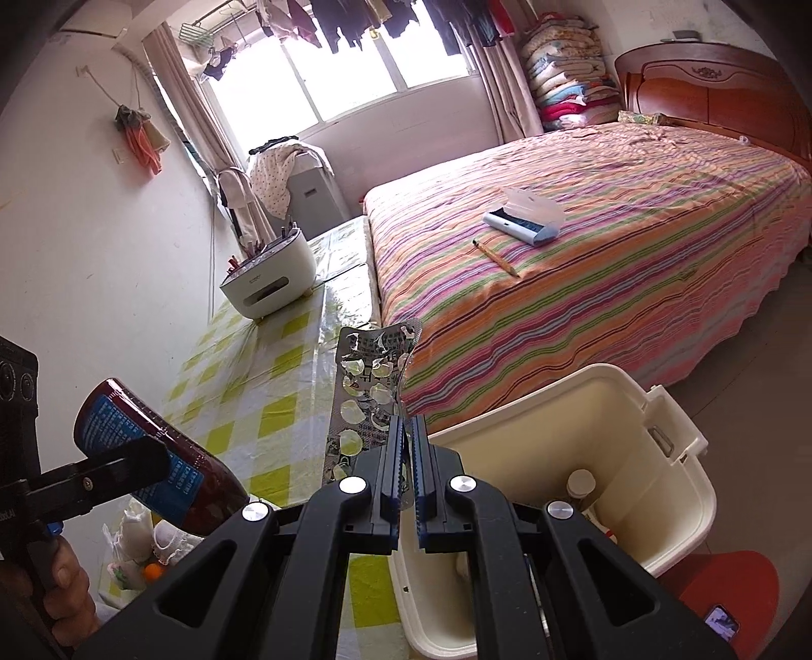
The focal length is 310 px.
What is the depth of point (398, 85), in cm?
204.4
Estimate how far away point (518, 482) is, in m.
0.29
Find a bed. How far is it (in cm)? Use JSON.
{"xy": [609, 243], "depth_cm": 36.0}
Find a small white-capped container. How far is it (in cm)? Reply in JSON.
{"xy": [581, 482], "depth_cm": 28.8}
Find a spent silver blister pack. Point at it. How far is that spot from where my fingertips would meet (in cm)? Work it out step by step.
Where the fingertips would meet: pixel (408, 432), depth ≈ 12.9 cm
Spent silver blister pack: pixel (370, 386), depth ≈ 14.8 cm
Forward = object depth - fingertip depth = 14.8 - 12.9 = 1.9 cm
Right of the fingertips ≈ -1.8 cm
Down from the fingertips ≈ -1.7 cm
Straight-line distance = sqrt(forward^2 + right^2 + down^2) = sqrt(1.9^2 + (-1.8)^2 + (-1.7)^2) = 3.1 cm
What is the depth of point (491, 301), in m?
0.37
